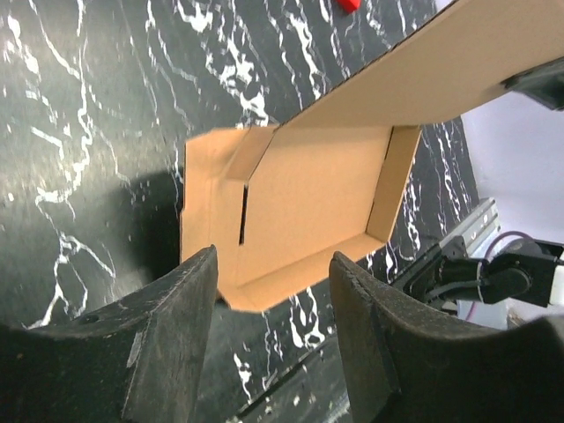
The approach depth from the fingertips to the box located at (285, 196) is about 11.0 cm.
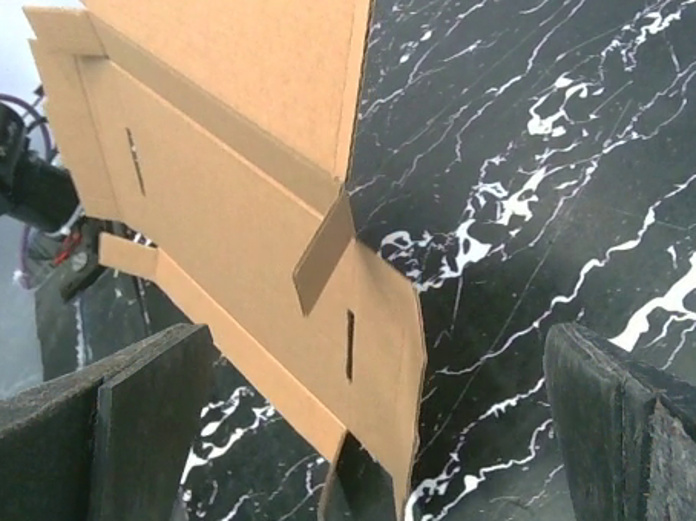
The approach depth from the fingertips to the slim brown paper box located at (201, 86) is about 13.7 cm.
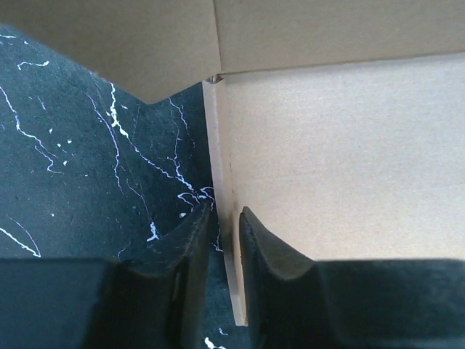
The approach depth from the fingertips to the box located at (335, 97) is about 4.2 cm.
